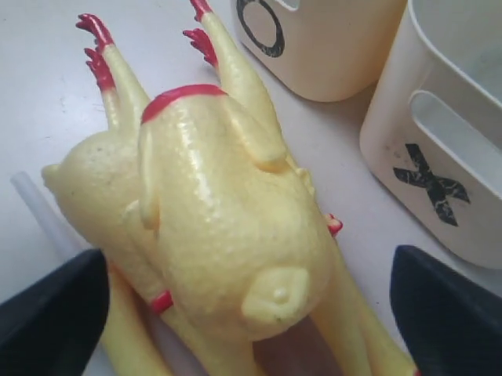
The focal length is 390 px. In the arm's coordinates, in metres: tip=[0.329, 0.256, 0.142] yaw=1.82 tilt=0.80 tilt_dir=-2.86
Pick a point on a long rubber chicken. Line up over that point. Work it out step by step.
Long rubber chicken: pixel (194, 197)
Where the gripper would land: (249, 287)
Error right in the image ≈ -0.024 m
Error up in the image ≈ 0.036 m
Image right, in the arm's axes = (cos(yaw), sin(yaw)) = (cos(1.82), sin(1.82)) = (-0.247, 0.969)
Image up, in the arm's axes = (-sin(yaw), cos(yaw)) = (-0.969, -0.247)
Move = error right × image right + error up × image up = -0.024 × (-0.247, 0.969) + 0.036 × (-0.969, -0.247) = (-0.029, -0.032) m
New position = tip + move = (0.329, 0.256) + (-0.029, -0.032) = (0.300, 0.224) m
Length of the move = √((-0.029)² + (-0.032)²) = 0.043 m
Lined up before moving (within 0.02 m)? 0.043 ≥ 0.02, so no
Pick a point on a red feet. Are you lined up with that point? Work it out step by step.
Red feet: pixel (201, 41)
Where the gripper would land: (249, 287)
Error right in the image ≈ -0.045 m
Error up in the image ≈ 0.223 m
Image right, in the arm's axes = (cos(yaw), sin(yaw)) = (cos(1.82), sin(1.82)) = (-0.247, 0.969)
Image up, in the arm's axes = (-sin(yaw), cos(yaw)) = (-0.969, -0.247)
Move = error right × image right + error up × image up = -0.045 × (-0.247, 0.969) + 0.223 × (-0.969, -0.247) = (-0.205, -0.099) m
New position = tip + move = (0.329, 0.256) + (-0.205, -0.099) = (0.124, 0.157) m
Length of the move = √((-0.205)² + (-0.099)²) = 0.228 m
Lined up (within 0.02 m)? 0.228 ≥ 0.02, so no
